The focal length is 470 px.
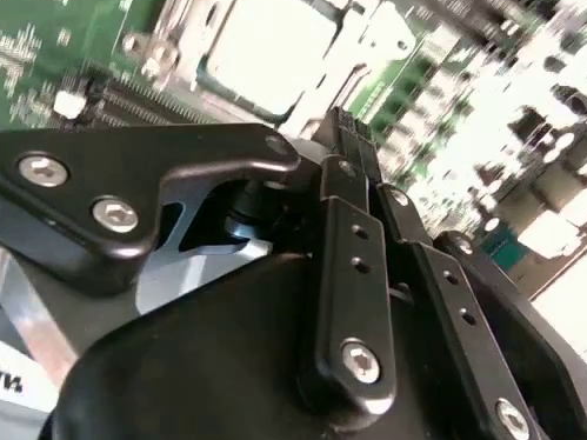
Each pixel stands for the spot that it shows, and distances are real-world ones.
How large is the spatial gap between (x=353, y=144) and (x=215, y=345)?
0.332ft

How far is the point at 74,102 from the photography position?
0.19 m

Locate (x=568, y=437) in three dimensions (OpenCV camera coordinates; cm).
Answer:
(5.3, 4.2, 8.7)

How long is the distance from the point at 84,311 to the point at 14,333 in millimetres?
22

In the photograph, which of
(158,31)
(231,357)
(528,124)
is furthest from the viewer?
(528,124)

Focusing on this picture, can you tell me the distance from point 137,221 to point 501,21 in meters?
0.17

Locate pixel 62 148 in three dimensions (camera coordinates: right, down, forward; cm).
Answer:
(-4.0, -1.2, 8.3)

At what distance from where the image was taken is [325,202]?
107 mm

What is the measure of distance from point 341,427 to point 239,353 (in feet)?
0.06

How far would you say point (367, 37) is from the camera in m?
0.19

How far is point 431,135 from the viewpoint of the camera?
216 millimetres

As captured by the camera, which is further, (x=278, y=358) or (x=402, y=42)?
(x=402, y=42)

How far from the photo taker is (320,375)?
0.212ft

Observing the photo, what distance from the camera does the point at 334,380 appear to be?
64 mm

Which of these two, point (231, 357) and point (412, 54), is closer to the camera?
point (231, 357)

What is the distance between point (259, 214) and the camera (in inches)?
4.65

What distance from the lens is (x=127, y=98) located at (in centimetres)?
20.3

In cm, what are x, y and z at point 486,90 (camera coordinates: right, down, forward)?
(8.5, -5.8, 20.4)

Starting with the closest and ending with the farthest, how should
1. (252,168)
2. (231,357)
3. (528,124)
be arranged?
(231,357)
(252,168)
(528,124)

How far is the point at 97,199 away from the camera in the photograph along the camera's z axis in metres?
0.08

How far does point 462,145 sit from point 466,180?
0.02 m

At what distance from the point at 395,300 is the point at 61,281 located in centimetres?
6.4
